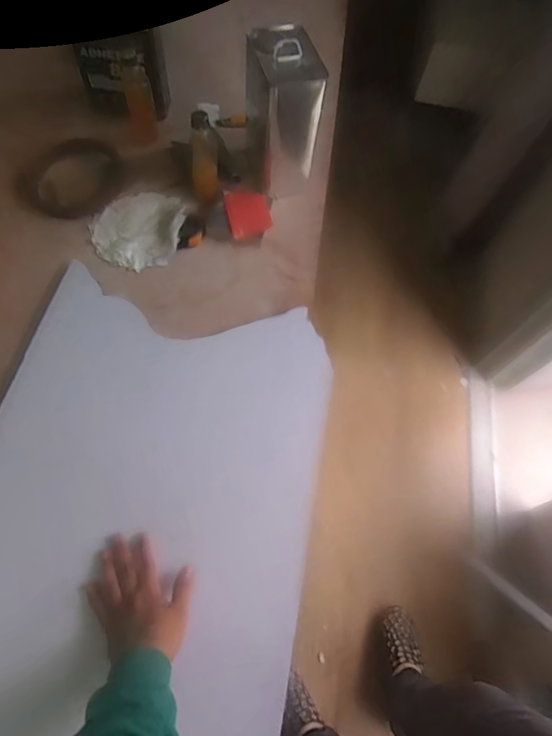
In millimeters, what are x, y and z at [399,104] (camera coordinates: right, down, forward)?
(516, -1098, 1903)

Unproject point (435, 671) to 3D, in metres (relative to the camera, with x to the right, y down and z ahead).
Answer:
(0.383, 0.730, 1.097)

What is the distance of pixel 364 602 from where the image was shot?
1.19 metres

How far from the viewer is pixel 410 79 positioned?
184.3cm

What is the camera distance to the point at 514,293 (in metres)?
1.53

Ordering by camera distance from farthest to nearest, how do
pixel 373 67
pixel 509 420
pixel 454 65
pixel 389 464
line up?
pixel 373 67 → pixel 454 65 → pixel 509 420 → pixel 389 464

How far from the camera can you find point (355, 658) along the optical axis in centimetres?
112.5

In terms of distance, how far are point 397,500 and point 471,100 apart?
1.46 metres

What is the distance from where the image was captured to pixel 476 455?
1418 mm

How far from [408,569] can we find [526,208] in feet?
3.79

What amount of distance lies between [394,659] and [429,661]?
0.395 feet

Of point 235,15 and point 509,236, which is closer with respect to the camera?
point 235,15

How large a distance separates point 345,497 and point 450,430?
38.7 cm

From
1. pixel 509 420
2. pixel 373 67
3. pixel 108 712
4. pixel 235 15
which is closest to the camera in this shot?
pixel 108 712

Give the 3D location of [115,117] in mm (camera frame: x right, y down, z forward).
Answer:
(-330, -515, 938)

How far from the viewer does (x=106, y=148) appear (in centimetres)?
92.1

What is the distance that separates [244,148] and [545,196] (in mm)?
982

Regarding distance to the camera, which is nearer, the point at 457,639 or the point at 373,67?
the point at 457,639

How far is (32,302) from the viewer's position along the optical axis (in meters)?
0.80

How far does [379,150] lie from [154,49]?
138.2cm

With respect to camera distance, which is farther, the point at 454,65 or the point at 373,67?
the point at 373,67

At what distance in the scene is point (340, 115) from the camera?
81.89 inches

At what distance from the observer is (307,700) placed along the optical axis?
3.422 ft
